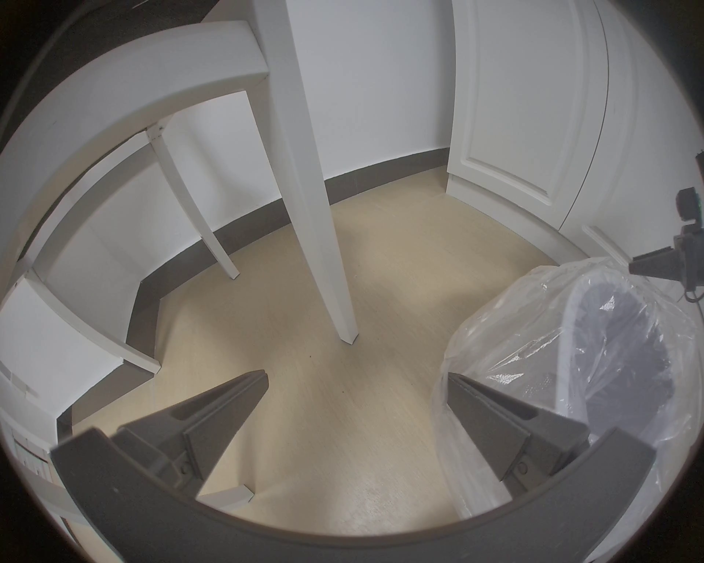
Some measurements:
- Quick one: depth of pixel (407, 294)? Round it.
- Around 38 cm
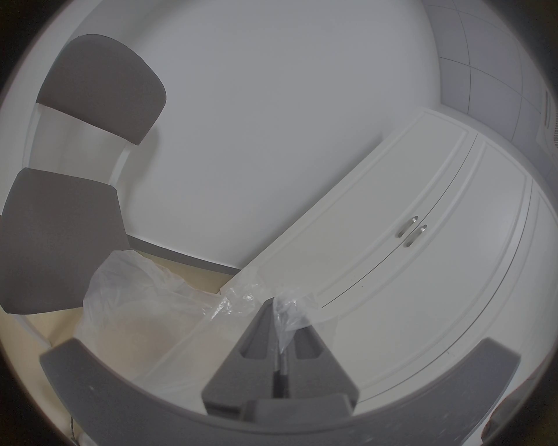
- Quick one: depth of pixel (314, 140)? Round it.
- Around 70 cm
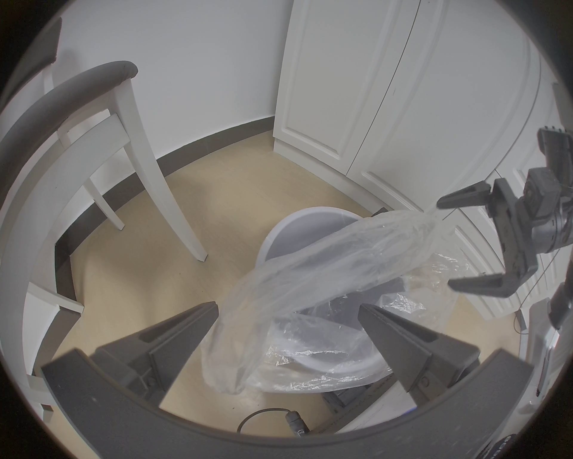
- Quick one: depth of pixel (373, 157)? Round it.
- Around 46 cm
